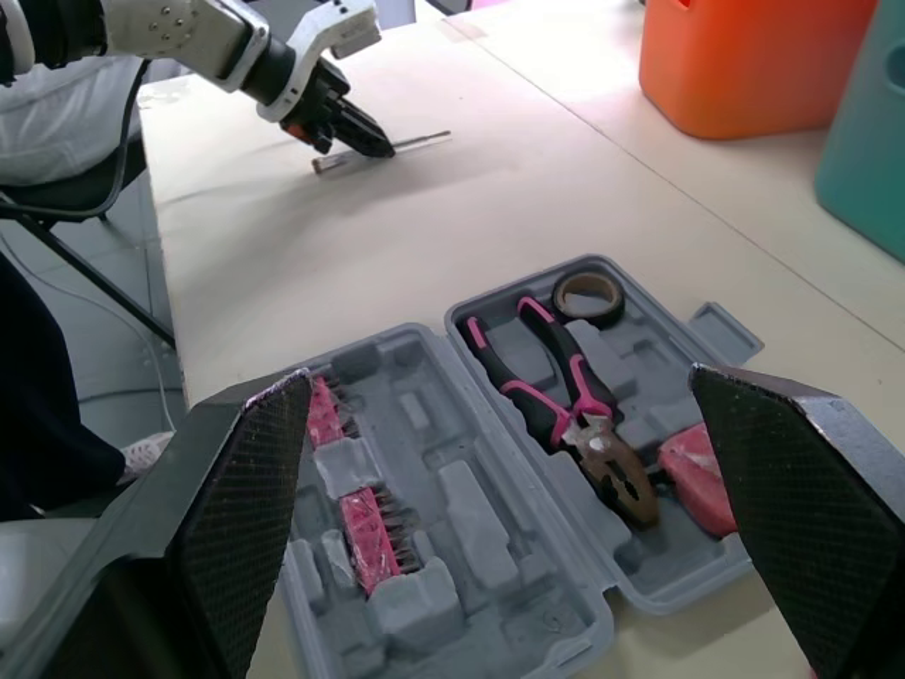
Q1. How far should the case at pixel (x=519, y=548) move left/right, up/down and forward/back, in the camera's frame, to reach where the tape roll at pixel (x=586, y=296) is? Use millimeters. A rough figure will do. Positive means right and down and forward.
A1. +54, -121, +102

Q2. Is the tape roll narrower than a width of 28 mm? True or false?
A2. False.

